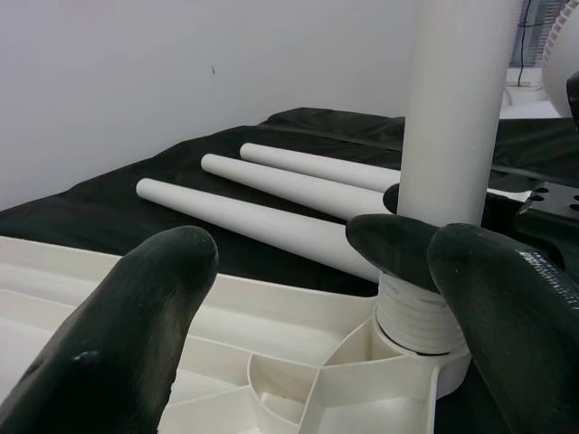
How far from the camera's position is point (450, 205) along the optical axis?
142mm

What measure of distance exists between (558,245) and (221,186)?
411 mm

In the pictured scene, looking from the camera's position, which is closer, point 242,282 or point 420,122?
point 420,122

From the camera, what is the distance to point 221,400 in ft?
0.62

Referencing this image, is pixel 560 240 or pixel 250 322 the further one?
pixel 250 322

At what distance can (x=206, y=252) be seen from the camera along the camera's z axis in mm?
92

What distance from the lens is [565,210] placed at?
14.4 centimetres

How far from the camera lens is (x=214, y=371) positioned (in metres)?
0.22

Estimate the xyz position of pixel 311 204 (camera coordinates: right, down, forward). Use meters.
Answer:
(0.017, -0.009, 0.384)

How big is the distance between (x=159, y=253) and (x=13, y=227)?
471mm

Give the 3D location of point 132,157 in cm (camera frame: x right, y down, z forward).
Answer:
(-25.9, -8.9, 58.4)

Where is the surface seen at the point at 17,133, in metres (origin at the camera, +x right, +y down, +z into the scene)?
(-0.347, -0.100, 0.456)

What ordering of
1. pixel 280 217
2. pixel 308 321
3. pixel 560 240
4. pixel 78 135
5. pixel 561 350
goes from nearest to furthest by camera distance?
pixel 561 350, pixel 560 240, pixel 308 321, pixel 280 217, pixel 78 135

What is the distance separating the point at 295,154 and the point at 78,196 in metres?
0.30

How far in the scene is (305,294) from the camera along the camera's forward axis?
0.789ft

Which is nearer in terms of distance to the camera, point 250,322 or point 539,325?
point 539,325

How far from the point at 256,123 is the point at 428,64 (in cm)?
67.2

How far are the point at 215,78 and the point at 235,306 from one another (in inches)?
20.69

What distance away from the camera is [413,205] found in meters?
0.16

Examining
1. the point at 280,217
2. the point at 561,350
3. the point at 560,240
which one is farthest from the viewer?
the point at 280,217

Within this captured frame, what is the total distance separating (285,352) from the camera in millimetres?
233

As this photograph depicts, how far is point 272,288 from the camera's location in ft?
0.83

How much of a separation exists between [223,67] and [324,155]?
26.5cm
